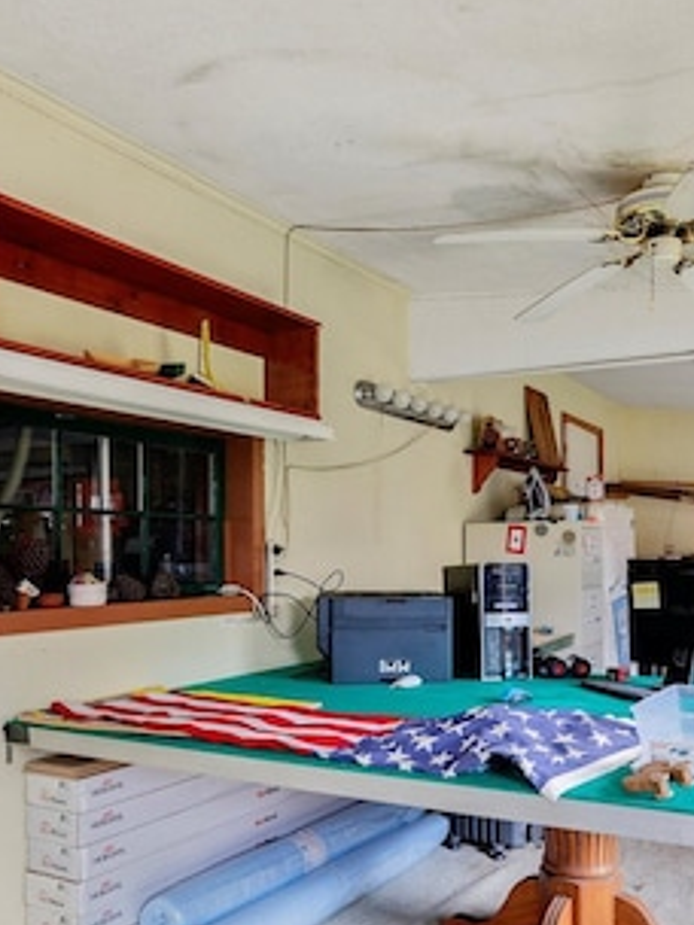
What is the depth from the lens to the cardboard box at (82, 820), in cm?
231.6
